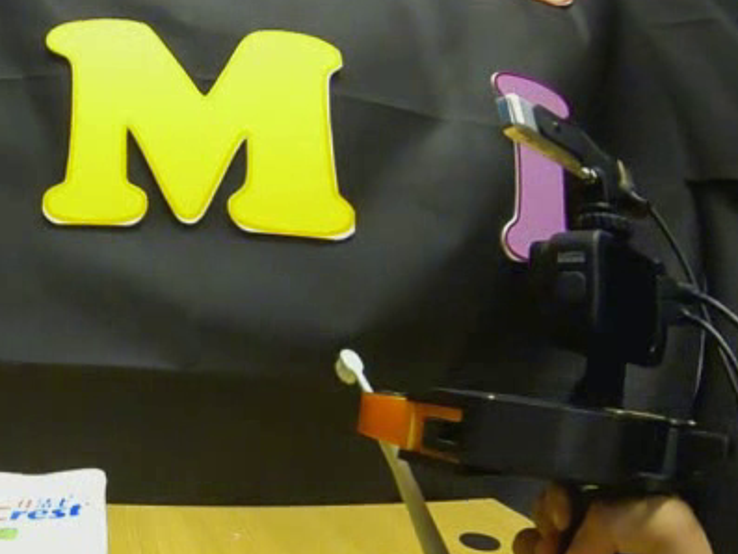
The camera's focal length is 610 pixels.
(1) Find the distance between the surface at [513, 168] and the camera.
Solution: 788 mm.
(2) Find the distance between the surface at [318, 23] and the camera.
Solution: 705 mm.
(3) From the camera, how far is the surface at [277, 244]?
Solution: 638 mm.
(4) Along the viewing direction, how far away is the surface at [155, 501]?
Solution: 570 mm.
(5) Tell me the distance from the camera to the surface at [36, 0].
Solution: 561 mm.
